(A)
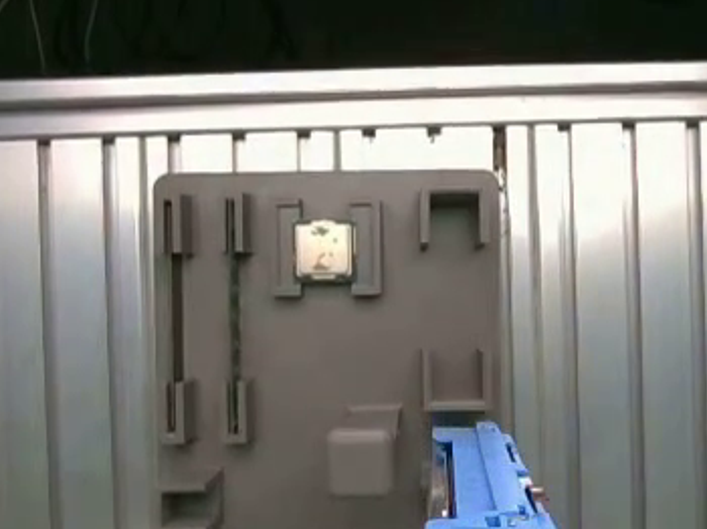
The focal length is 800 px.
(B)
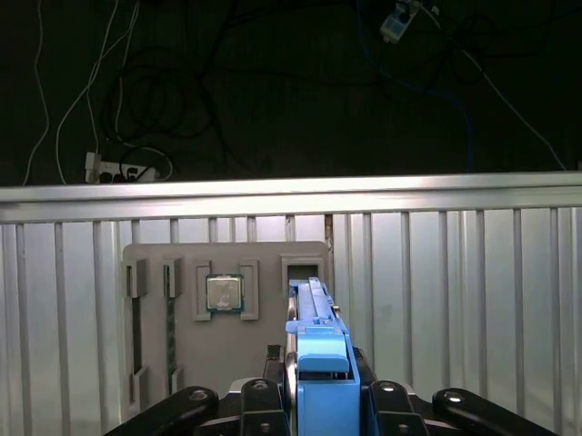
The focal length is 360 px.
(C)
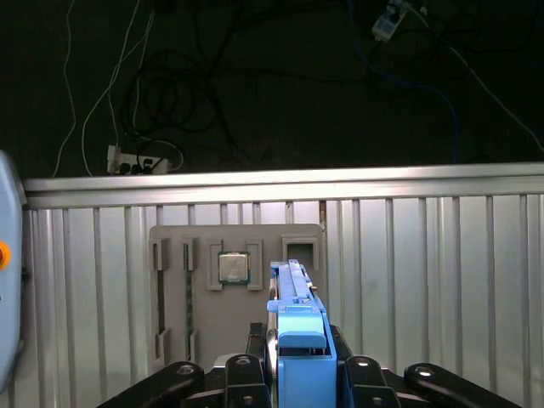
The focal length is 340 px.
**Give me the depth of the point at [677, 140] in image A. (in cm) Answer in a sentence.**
The point at [677, 140] in image A sits 47 cm from the camera.

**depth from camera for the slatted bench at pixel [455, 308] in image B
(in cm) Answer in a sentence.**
The distance between the camera and the slatted bench at pixel [455, 308] in image B comes out to 38 cm.

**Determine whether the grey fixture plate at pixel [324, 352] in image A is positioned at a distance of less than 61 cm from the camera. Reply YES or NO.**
YES

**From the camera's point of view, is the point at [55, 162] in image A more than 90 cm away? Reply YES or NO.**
NO

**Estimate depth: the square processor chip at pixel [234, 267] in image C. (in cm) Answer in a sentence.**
The square processor chip at pixel [234, 267] in image C is at a depth of 39 cm.

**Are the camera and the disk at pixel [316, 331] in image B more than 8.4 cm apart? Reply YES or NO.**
YES

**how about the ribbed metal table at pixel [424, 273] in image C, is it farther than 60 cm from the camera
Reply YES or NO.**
NO

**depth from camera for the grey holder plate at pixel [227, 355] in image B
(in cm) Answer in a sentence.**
The scene depth at the grey holder plate at pixel [227, 355] in image B is 36 cm.

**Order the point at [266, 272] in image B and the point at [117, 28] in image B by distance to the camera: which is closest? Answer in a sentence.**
The point at [266, 272] in image B and the point at [117, 28] in image B differ in depth, and the closer of them is the point at [266, 272] in image B.

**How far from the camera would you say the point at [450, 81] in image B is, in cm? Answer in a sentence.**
By my estimate, the point at [450, 81] in image B is 121 cm from the camera.

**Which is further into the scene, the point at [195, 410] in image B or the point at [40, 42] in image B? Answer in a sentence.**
For the point at [195, 410] in image B versus the point at [40, 42] in image B, the deeper object is the point at [40, 42] in image B.

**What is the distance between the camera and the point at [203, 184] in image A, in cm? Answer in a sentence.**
The point at [203, 184] in image A is at a depth of 49 cm.

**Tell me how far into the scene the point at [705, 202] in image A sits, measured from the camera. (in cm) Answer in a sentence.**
In camera coordinates, the point at [705, 202] in image A has a depth of 47 cm.

